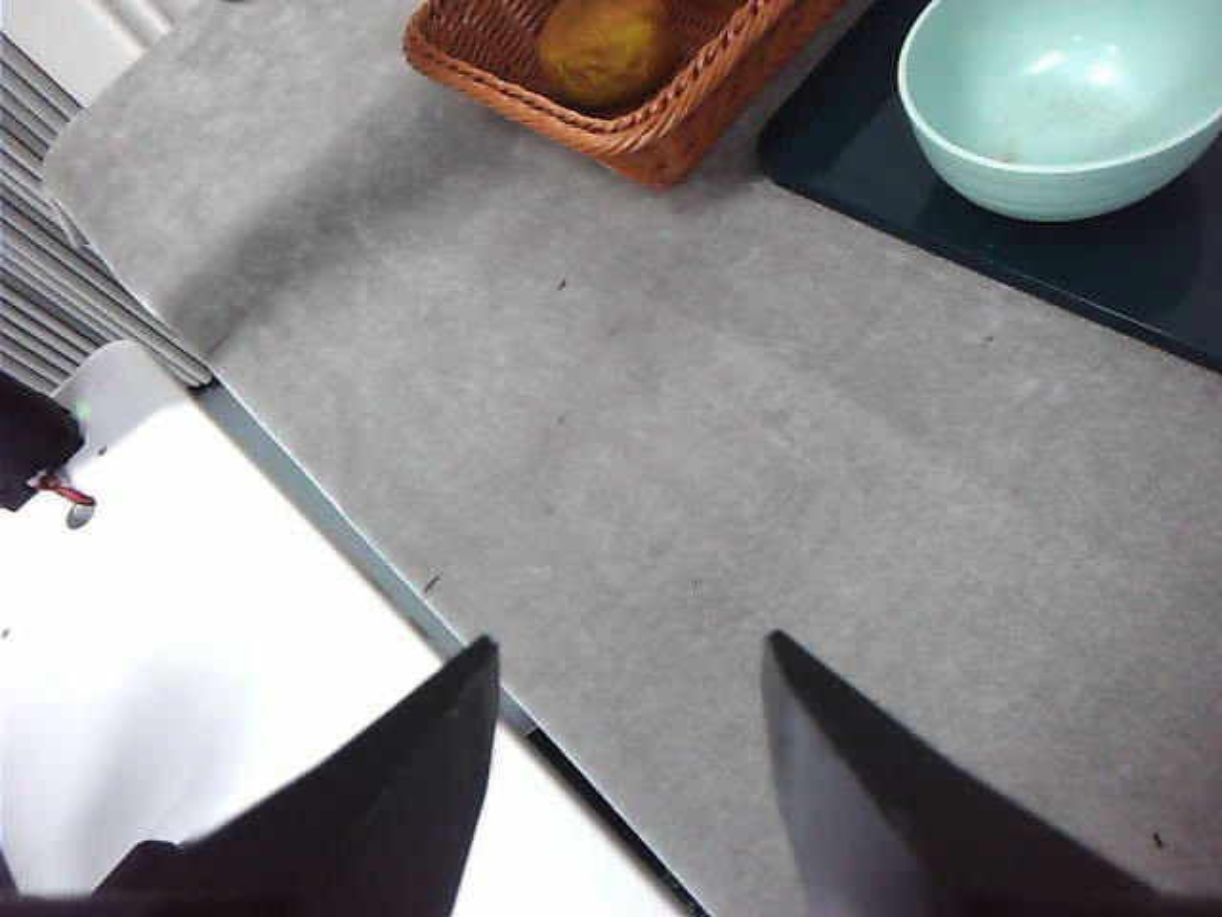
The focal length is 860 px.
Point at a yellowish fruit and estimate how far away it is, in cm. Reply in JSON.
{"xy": [608, 46], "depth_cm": 42.5}
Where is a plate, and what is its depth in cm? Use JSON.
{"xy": [1146, 258], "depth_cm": 32.7}
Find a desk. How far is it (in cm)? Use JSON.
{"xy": [669, 440], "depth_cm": 36.5}
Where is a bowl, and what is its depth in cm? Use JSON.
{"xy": [1060, 98], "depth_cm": 36.7}
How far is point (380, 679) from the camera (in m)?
0.361
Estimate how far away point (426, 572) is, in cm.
37.7
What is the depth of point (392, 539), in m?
0.391
